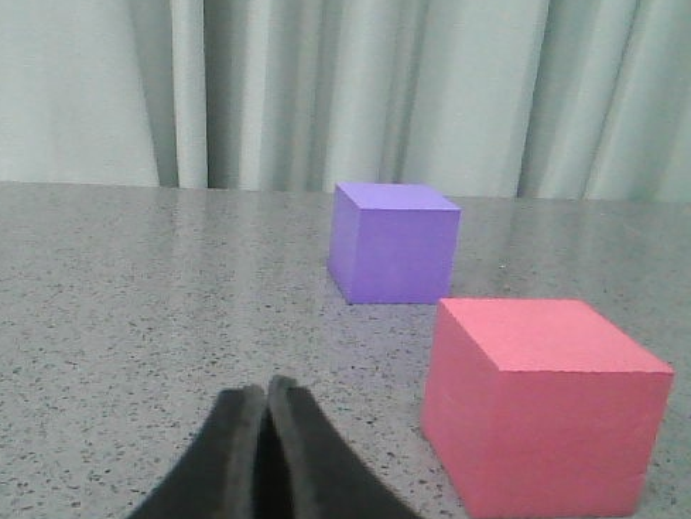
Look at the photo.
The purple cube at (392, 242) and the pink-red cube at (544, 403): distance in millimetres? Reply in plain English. The estimated distance from the pink-red cube at (544, 403) to the purple cube at (392, 242) is 185 millimeters.
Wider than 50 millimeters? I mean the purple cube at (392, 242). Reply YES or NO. YES.
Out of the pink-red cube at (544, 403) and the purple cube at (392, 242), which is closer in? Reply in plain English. Of the pink-red cube at (544, 403) and the purple cube at (392, 242), nearest the camera position is the pink-red cube.
